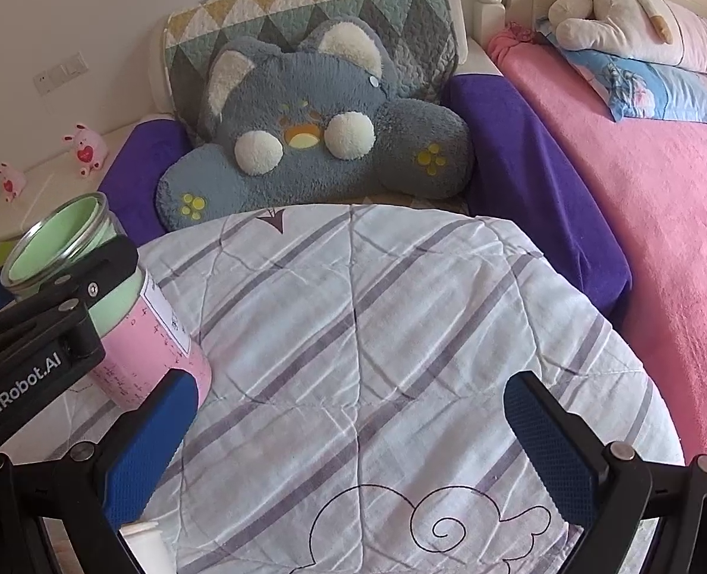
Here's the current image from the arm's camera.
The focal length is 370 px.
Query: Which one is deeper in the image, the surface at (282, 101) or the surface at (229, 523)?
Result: surface at (282, 101)
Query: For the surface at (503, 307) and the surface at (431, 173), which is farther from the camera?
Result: surface at (431, 173)
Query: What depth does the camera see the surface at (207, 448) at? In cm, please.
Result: 19.3
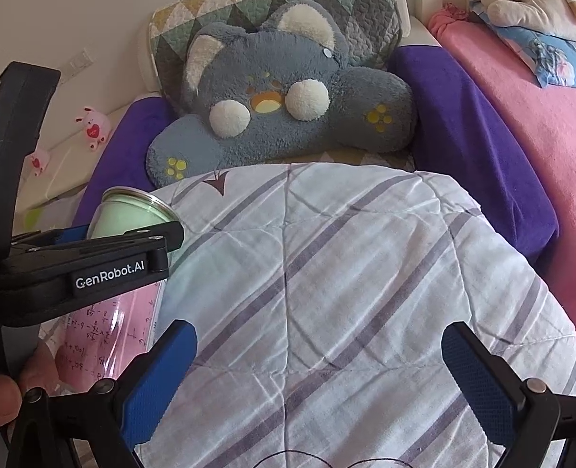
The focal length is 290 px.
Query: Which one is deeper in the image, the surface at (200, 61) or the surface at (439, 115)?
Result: surface at (200, 61)
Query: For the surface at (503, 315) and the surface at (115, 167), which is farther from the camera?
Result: surface at (115, 167)
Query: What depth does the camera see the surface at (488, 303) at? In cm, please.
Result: 13.7
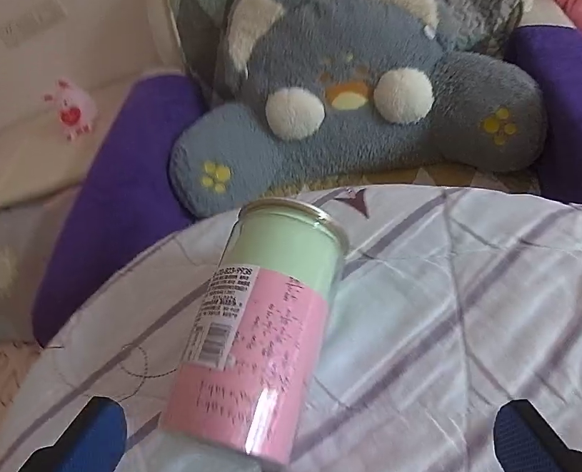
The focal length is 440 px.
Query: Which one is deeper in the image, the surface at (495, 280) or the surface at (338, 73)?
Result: surface at (338, 73)
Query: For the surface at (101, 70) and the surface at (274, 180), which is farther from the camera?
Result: surface at (101, 70)
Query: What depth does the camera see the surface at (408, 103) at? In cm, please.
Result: 65.5
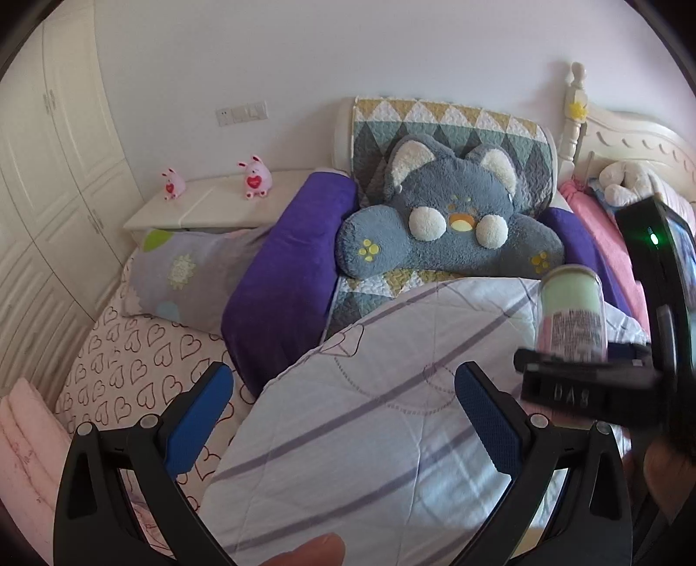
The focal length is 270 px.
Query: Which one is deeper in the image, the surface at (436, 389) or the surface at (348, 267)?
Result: surface at (348, 267)
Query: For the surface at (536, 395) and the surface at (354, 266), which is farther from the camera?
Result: surface at (354, 266)
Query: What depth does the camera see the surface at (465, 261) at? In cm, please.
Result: 66.8
